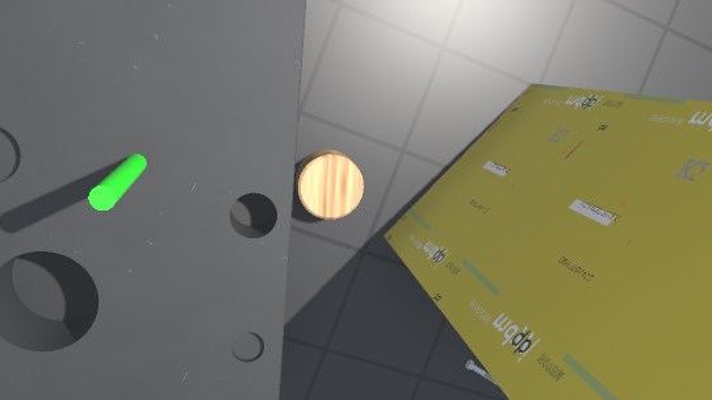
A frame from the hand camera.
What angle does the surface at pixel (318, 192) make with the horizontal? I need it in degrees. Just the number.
0
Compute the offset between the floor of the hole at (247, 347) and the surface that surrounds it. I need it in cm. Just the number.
0.3
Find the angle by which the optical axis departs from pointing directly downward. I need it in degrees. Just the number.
15
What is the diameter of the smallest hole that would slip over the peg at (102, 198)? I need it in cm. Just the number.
0.7
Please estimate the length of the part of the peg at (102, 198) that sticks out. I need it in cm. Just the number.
6.8
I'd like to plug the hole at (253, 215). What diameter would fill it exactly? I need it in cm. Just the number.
1.9
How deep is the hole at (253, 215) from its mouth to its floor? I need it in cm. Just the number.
2.1
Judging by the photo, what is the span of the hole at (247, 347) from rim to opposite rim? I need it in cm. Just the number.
1.4
